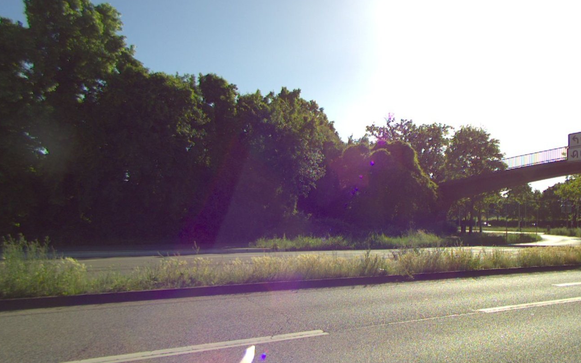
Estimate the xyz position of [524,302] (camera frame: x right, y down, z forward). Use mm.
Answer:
(4386, 2169, 7768)

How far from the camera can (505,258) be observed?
490 inches

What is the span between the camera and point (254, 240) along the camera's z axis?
29.0 meters

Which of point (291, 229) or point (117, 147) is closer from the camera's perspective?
point (117, 147)

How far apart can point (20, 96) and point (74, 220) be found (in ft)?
21.8

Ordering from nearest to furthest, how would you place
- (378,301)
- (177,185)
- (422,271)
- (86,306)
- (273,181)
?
(86,306)
(378,301)
(422,271)
(177,185)
(273,181)

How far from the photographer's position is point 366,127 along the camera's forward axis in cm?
6231

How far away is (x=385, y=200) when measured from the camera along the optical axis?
3571cm

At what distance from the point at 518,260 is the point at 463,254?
7.68ft

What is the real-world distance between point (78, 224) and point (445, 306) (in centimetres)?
2361

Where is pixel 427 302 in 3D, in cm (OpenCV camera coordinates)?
(257, 218, 800)

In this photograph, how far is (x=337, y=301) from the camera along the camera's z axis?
827 centimetres

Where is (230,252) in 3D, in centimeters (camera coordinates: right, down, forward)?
(-282, 329, 2146)

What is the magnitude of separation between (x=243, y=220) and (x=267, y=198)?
215cm

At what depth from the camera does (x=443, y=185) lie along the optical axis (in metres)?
43.0

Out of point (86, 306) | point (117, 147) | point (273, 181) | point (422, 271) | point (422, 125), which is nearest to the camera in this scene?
point (86, 306)

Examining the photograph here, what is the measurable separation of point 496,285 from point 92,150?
21426mm

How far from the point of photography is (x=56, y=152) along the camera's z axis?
24.6 meters

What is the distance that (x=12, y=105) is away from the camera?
927 inches

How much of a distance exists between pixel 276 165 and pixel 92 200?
11.3 meters

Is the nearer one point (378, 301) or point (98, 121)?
point (378, 301)

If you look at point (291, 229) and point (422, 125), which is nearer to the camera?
point (291, 229)

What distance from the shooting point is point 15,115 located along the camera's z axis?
2348 centimetres
